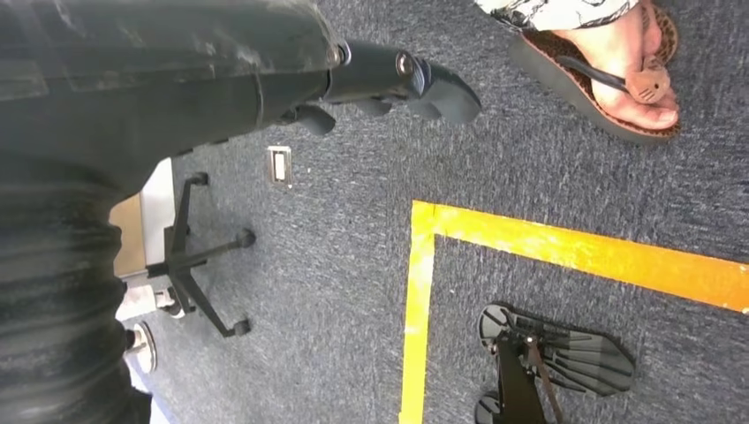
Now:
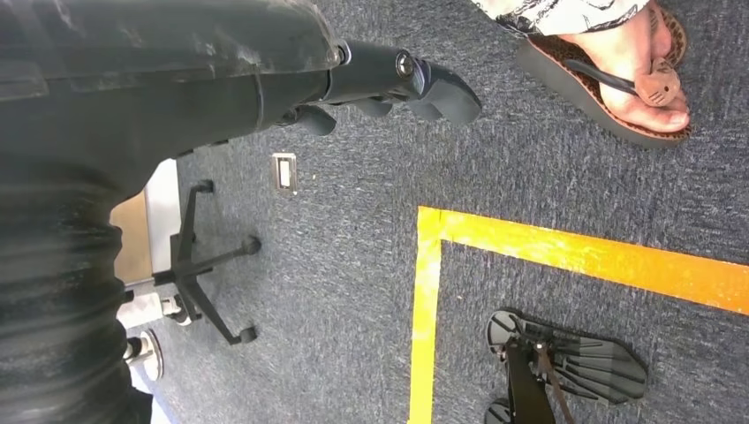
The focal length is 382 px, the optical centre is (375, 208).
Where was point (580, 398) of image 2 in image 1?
[569, 391]
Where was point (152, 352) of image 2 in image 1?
[145, 345]
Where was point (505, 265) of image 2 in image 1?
[498, 259]
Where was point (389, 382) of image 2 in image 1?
[382, 374]
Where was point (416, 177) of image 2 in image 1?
[411, 172]
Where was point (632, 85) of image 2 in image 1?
[623, 82]
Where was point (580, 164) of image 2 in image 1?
[573, 160]
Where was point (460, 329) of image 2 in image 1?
[452, 322]
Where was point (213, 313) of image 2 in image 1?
[207, 306]
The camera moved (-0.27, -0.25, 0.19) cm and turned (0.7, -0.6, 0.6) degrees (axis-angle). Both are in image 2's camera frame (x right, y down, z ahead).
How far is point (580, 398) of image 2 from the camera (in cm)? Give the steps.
Match in image 1: (569, 391)
Lens distortion: small
Without the rotation = (569, 391) rotated by (-0.7, 0.6, -0.6) degrees = (577, 396)
Shift in x = 577 - 580 = -3 px, too small to triangulate
Estimated depth: about 46.1 cm
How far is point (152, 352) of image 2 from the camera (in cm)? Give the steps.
Match in image 1: (145, 345)
Lens distortion: small
Without the rotation = (145, 345) rotated by (-0.7, 0.6, -0.6) degrees = (151, 352)
Shift in x = 151 - 152 = -1 px, too small to triangulate
Estimated depth: about 159.7 cm
